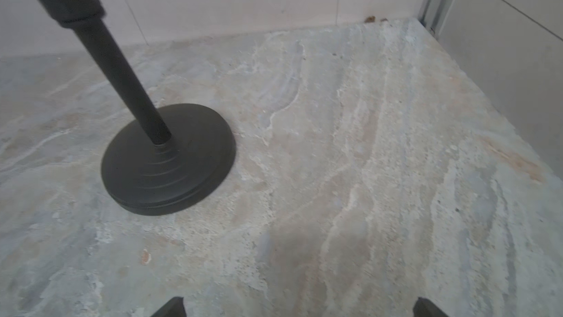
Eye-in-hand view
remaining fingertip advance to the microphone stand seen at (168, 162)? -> 12.3 centimetres more.
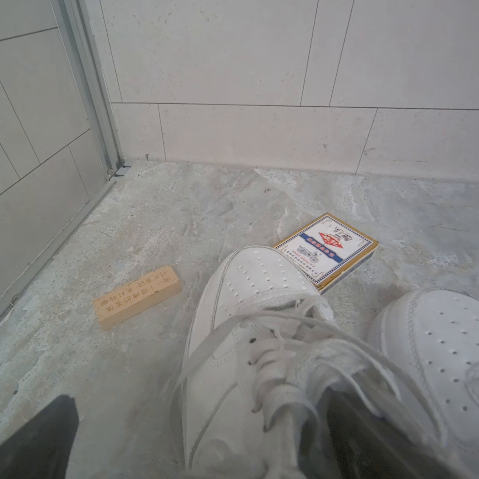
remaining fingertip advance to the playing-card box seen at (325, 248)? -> 16.5 centimetres more.
